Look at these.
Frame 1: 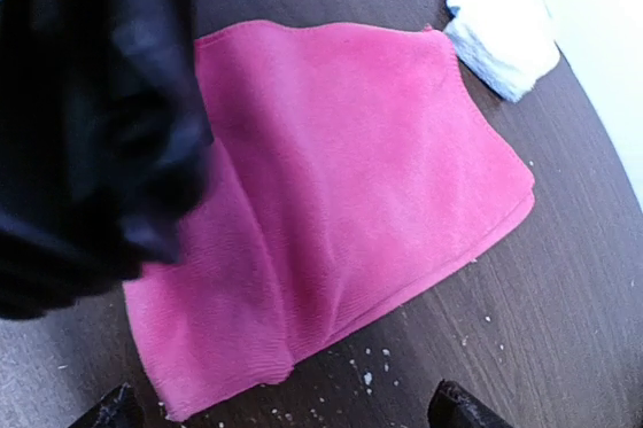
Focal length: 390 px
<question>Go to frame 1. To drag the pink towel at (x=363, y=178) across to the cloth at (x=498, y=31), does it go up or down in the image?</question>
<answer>up</answer>
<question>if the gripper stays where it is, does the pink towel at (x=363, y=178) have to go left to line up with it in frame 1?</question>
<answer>Yes.</answer>
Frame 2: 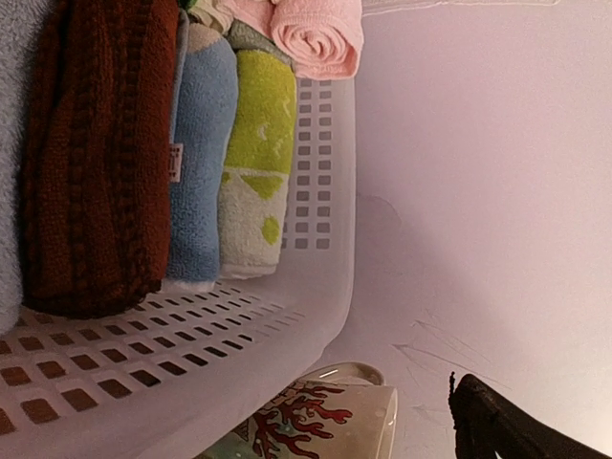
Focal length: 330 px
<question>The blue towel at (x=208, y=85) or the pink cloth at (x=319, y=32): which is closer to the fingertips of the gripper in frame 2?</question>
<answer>blue towel</answer>
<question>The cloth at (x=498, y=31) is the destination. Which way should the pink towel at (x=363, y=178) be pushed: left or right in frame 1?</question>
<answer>right</answer>
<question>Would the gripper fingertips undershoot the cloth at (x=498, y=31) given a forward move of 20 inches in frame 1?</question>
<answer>No.</answer>
